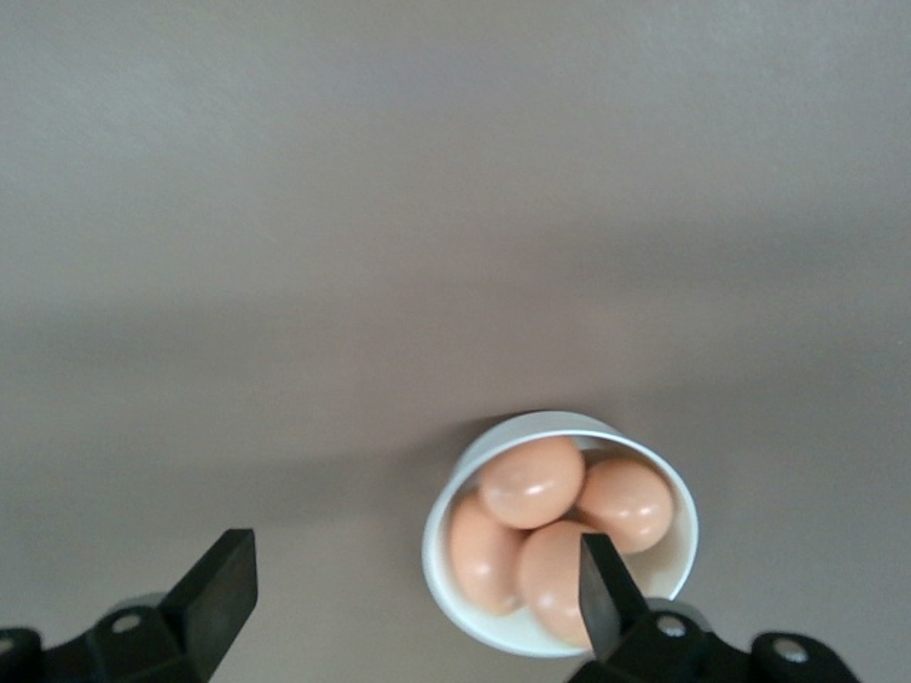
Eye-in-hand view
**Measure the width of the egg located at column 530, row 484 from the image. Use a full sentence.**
The real width of the egg located at column 530, row 484 is roughly 4.9 cm.

